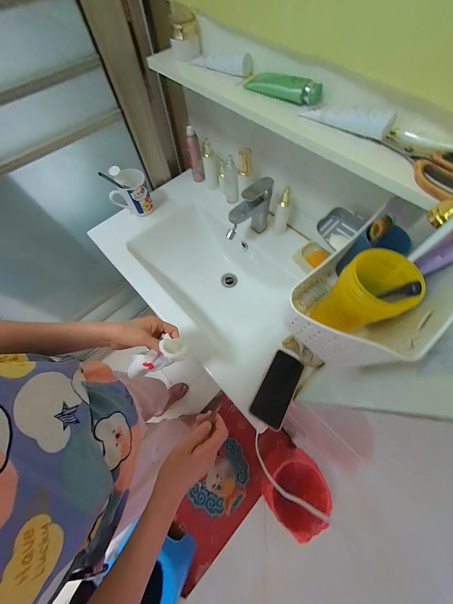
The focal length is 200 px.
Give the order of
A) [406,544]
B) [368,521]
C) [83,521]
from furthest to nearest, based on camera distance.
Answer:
[368,521] → [406,544] → [83,521]

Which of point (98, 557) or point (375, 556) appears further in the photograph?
point (375, 556)

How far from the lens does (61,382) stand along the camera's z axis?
0.415 metres

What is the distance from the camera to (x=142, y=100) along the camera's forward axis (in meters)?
0.672

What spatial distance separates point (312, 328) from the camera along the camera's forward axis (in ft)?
0.870

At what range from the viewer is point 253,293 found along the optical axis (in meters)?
0.777

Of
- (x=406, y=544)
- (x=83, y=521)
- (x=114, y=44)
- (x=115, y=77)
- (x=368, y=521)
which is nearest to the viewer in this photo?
(x=83, y=521)

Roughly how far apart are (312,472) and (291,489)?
13.3 cm

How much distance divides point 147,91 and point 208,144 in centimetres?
24.5

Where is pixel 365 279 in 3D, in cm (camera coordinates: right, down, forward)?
(17.4, -2.9, 25.2)

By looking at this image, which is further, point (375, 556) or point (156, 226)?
point (375, 556)

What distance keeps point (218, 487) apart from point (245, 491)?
13.2cm

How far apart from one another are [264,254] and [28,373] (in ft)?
2.117

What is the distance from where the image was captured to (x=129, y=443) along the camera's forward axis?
0.346m

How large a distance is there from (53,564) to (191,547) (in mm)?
1013

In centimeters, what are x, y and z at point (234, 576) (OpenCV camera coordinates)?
(3.8, 138.5, 101.3)

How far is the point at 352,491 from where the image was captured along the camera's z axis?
48.25 inches

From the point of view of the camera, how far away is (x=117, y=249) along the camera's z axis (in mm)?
681

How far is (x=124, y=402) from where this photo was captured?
380 millimetres

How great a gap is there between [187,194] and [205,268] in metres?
0.277

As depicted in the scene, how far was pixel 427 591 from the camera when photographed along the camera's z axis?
35.11 inches

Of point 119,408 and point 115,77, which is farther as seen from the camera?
point 115,77

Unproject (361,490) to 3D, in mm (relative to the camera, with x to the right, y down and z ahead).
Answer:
(817, 1135, 1211)
